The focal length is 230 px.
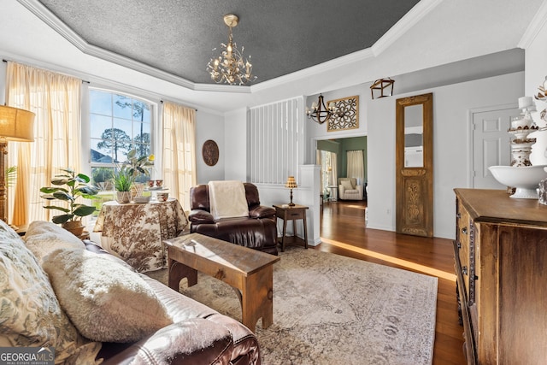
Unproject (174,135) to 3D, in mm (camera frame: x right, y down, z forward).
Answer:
(-1799, -857, 4230)

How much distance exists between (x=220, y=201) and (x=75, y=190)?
67.1 inches

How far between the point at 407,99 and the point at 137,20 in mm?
4433

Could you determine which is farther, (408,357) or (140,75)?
(140,75)

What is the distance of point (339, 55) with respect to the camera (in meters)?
2.96

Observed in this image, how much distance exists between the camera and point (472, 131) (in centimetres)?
389

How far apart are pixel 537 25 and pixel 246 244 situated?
3.63 m

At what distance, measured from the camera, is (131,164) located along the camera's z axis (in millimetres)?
3053

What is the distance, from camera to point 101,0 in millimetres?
1983

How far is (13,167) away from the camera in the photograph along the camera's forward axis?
228cm

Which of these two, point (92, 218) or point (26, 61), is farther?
point (92, 218)

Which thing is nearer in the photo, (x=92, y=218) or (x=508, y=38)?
(x=508, y=38)

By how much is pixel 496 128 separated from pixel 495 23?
2.24 m

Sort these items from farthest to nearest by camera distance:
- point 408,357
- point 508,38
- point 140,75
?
point 140,75 > point 508,38 > point 408,357

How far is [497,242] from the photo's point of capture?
0.74m

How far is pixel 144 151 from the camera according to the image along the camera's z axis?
13.1 feet

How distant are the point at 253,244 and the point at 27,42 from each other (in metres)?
3.27

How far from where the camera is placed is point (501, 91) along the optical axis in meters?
3.66

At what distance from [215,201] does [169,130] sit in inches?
66.5

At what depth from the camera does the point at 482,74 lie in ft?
13.7

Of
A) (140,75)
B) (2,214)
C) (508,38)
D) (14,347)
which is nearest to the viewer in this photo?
(14,347)

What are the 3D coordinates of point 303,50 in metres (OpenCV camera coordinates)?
(0.37, -1.61, 2.82)

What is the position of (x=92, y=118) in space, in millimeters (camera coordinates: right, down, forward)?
(-2651, -940, 3404)
